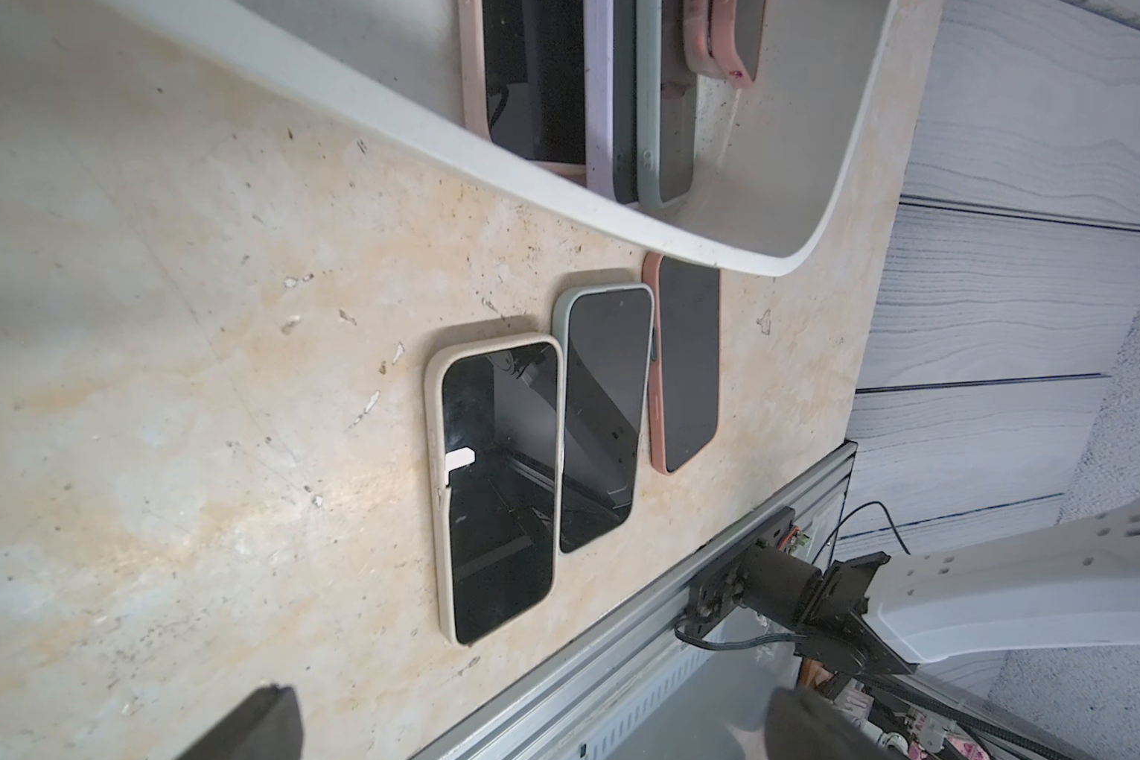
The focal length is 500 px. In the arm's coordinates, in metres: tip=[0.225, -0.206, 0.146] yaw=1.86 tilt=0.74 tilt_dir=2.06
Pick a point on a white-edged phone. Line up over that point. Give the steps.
White-edged phone: at (493, 384)
Going straight down, the gripper lands at: (282, 471)
Error right in the picture ≈ 0.092 m
Error up in the picture ≈ 0.016 m
Picture right, in the arm's axes = (cos(yaw), sin(yaw)) = (cos(1.86), sin(1.86)) = (-0.285, 0.958)
Picture up, in the arm's axes = (-sin(yaw), cos(yaw)) = (-0.958, -0.285)
Move = error right × picture right + error up × picture up = 0.092 × (-0.285, 0.958) + 0.016 × (-0.958, -0.285) = (-0.042, 0.084) m
New position = tip + move = (0.225, -0.206) + (-0.042, 0.084) = (0.183, -0.122) m
Length of the move = √((-0.042)² + 0.084²) = 0.094 m
Lined up before moving (within 0.02 m)? 0.094 ≥ 0.02, so no
